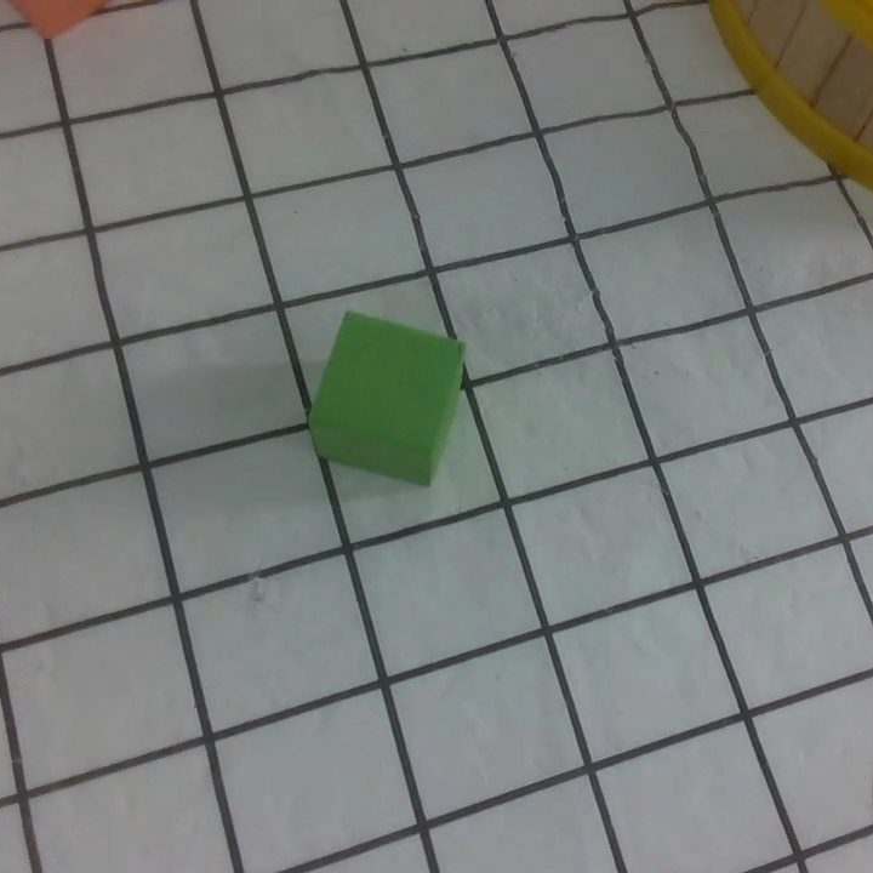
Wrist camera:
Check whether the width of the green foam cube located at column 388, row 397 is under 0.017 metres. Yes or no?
no
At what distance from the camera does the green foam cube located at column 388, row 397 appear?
29.7 centimetres from the camera.
